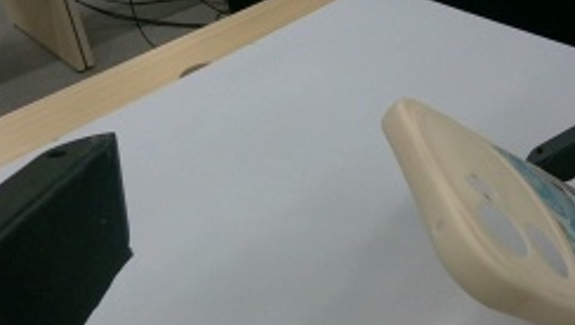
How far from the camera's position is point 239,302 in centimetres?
29.2

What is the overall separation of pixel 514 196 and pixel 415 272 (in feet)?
0.467

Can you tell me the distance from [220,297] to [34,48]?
1.932 meters

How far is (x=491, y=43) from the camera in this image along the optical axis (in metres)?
0.477

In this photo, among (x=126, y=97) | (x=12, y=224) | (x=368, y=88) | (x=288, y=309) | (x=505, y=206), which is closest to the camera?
(x=12, y=224)

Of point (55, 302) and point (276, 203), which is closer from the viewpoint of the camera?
point (55, 302)

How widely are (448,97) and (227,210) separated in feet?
0.686

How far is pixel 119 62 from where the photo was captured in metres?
1.785

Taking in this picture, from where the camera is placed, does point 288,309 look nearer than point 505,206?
No

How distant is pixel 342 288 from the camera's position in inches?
11.58

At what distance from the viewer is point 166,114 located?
42.6 cm

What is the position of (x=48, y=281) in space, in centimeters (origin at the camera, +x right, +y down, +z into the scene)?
(-3.3, 1.7, 7.6)

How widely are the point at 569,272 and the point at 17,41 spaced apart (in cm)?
219.5

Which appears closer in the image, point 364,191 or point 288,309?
point 288,309

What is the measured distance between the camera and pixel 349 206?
0.339 metres

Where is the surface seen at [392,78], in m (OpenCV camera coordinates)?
(0.093, -0.074, 0.444)

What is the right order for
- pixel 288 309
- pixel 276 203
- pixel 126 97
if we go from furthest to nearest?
1. pixel 126 97
2. pixel 276 203
3. pixel 288 309

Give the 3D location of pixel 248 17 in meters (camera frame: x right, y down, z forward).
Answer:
(-0.045, -0.170, 0.592)

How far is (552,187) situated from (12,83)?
6.167ft

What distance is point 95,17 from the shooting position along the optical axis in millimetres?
2037

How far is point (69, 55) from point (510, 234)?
6.087 ft

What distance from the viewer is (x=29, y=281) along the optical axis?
2.80 inches

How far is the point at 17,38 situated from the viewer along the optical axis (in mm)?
1987
